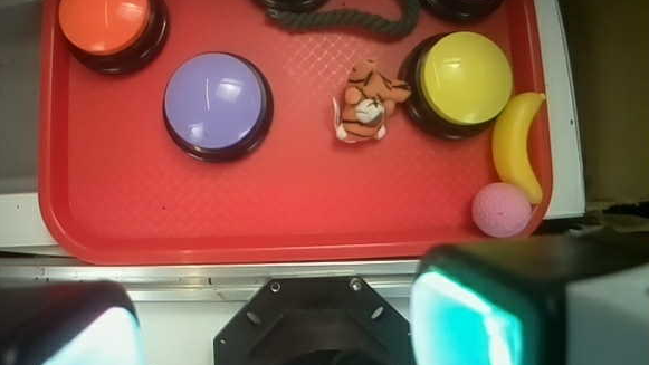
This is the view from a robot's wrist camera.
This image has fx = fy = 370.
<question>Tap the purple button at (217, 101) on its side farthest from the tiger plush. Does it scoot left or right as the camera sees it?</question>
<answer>Right</answer>
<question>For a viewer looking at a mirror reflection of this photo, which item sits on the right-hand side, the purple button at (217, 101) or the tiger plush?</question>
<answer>The purple button</answer>
